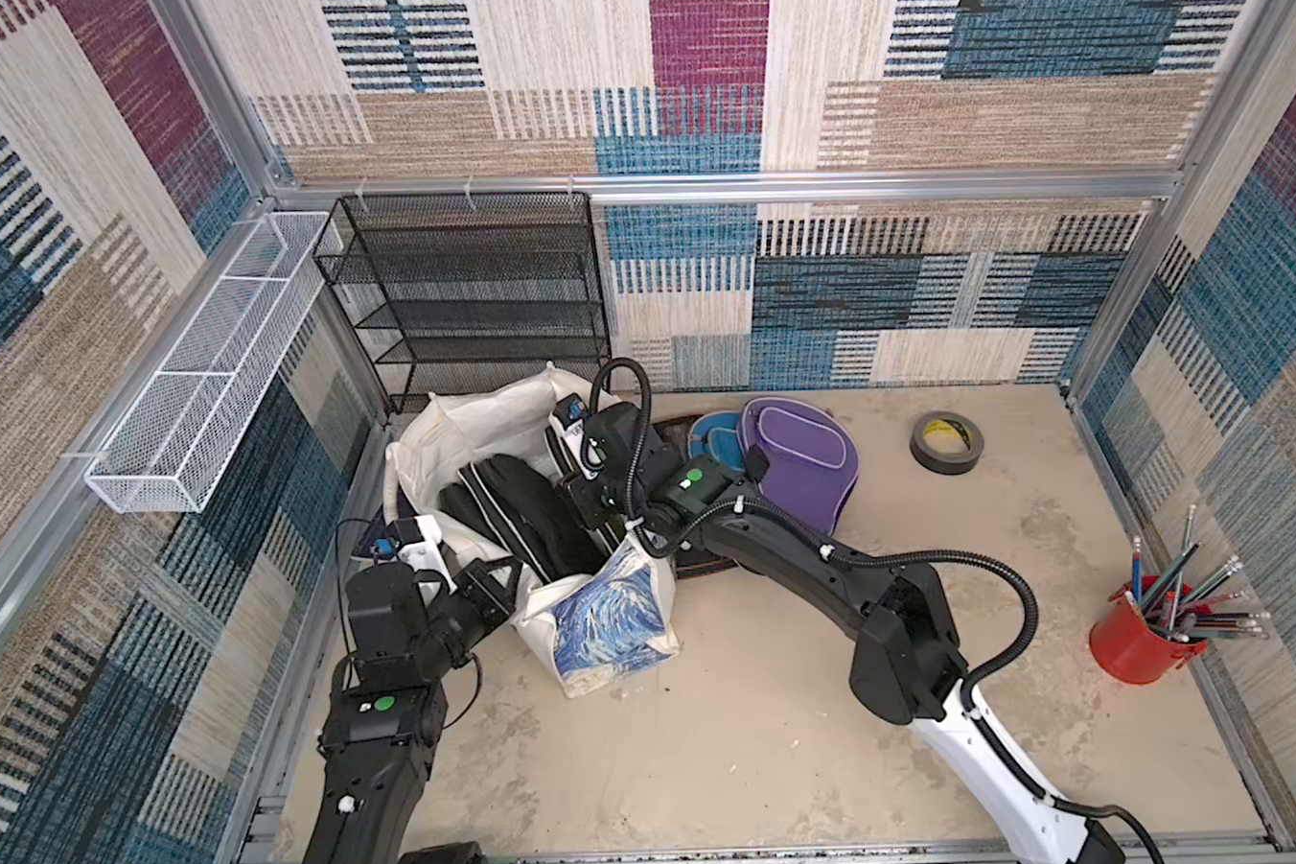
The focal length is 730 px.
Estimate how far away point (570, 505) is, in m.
0.83
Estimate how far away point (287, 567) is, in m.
0.99
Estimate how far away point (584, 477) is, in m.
0.82
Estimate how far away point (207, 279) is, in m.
0.82
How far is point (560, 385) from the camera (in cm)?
89.2
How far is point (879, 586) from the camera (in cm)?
61.5
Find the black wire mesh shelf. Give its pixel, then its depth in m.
(434, 288), 1.100 m
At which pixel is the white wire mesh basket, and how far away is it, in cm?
(173, 449), 71.4 cm
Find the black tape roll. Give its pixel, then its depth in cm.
(941, 443), 115.5 cm
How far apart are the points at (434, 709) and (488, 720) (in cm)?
31.0
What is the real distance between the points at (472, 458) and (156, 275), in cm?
38.3
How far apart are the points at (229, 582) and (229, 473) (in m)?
0.24
